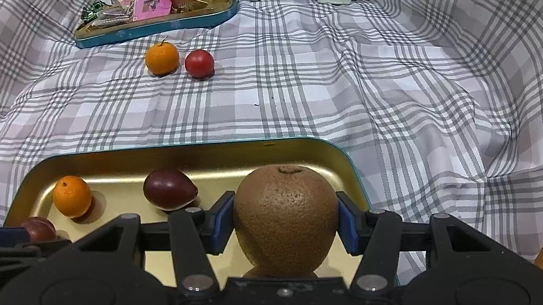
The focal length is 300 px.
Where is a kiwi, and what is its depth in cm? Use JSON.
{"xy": [286, 207], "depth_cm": 11.1}
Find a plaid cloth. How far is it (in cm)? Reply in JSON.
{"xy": [454, 83], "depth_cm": 29.8}
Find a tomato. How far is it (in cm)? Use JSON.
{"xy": [200, 64], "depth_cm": 32.0}
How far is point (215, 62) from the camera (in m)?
0.356
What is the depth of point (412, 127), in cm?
27.2
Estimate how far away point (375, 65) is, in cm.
35.1
